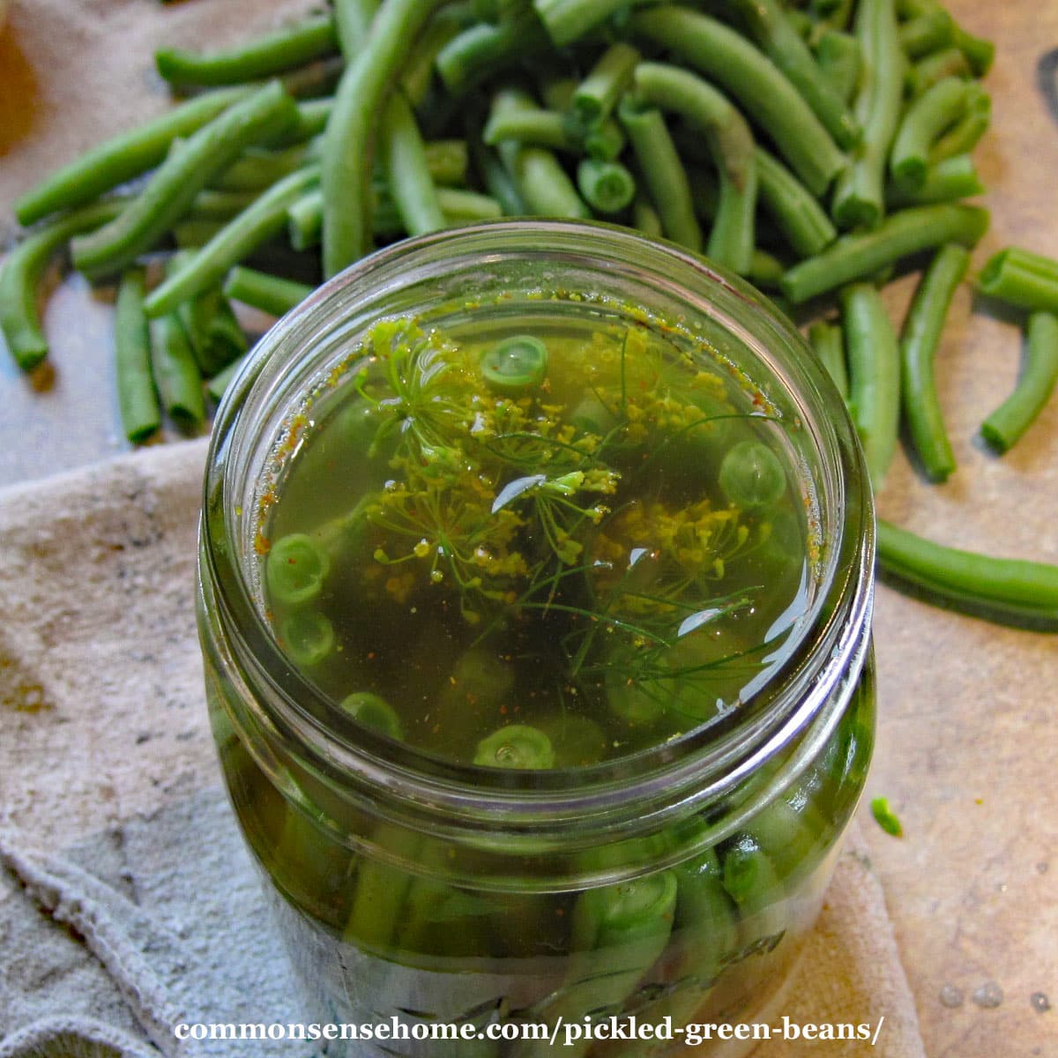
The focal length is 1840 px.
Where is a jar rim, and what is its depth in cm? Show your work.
Location: (620, 774)
Opposite edges: (207, 478), (868, 621)
Span in pixels = √((868 - 207)² + (621 - 478)²) = 676 px
Actual span ≈ 8.0 cm
Depth = focal length × actual span / span in pixels = 1840 × 8.0 / 676 = 21.8 cm
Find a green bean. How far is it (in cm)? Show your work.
Location: (924, 360)
Opposite edges: (930, 478), (941, 248)
Span in pixels = √((941 - 930)² + (478 - 248)²) = 230 px
Actual span ≈ 4.6 cm
Depth = focal length × actual span / span in pixels = 1840 × 4.6 / 230 = 36.8 cm
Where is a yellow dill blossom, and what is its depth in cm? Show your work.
Location: (665, 554)
Opposite edges: (597, 578), (745, 525)
Span in pixels = √((745 - 597)² + (578 - 525)²) = 157 px
Actual span ≈ 2.0 cm
Depth = focal length × actual span / span in pixels = 1840 × 2.0 / 157 = 23.4 cm
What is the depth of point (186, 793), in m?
0.297
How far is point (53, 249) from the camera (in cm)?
39.0
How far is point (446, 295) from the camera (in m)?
0.264
